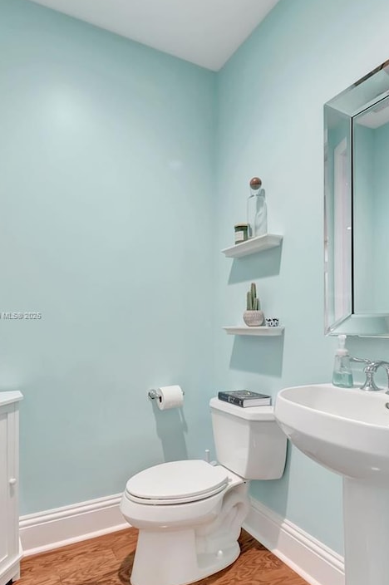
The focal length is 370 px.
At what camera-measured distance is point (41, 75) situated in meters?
1.88

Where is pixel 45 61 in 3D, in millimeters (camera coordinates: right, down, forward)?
(-720, -1111, 1892)

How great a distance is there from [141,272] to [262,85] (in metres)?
1.13

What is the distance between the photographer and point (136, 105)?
83.5 inches

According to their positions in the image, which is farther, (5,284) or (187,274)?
(187,274)

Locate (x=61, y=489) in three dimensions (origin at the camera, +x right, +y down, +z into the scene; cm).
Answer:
(-65, 96, 176)

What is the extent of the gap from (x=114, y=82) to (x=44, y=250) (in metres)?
0.99

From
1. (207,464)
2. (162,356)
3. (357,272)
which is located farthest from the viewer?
(162,356)

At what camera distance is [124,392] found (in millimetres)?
1958

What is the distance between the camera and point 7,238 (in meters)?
1.75

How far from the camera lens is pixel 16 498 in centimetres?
150

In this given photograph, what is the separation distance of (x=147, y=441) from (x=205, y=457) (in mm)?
367

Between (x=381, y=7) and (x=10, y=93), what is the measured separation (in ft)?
5.14

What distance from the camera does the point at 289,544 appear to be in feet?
5.11

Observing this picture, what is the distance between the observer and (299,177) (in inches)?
65.8

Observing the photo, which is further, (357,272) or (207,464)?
(207,464)

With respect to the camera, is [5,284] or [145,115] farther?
[145,115]

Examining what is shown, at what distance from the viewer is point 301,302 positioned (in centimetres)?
162

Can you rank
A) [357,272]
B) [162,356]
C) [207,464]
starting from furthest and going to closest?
[162,356], [207,464], [357,272]

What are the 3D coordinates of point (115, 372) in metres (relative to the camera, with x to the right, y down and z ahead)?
(-0.42, 0.43, 1.94)

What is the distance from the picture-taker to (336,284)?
1.45 metres

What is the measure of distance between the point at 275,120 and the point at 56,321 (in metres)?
1.44

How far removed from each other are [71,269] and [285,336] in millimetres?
1090
